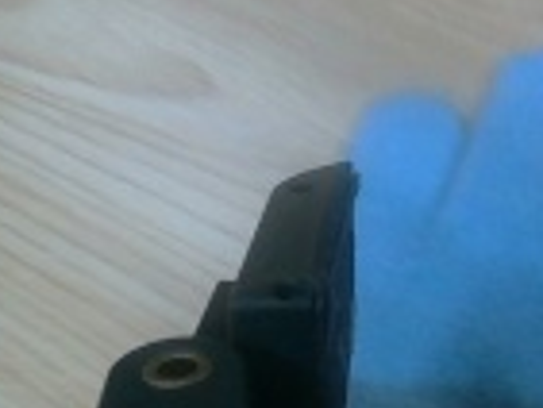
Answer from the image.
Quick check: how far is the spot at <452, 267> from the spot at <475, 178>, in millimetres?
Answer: 18
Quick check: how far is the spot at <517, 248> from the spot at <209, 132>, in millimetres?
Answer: 67
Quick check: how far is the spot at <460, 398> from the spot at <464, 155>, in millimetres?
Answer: 44
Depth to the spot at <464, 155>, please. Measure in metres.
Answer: 0.138
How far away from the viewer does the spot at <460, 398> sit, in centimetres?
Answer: 11.2
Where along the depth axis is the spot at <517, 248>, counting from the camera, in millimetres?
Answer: 124
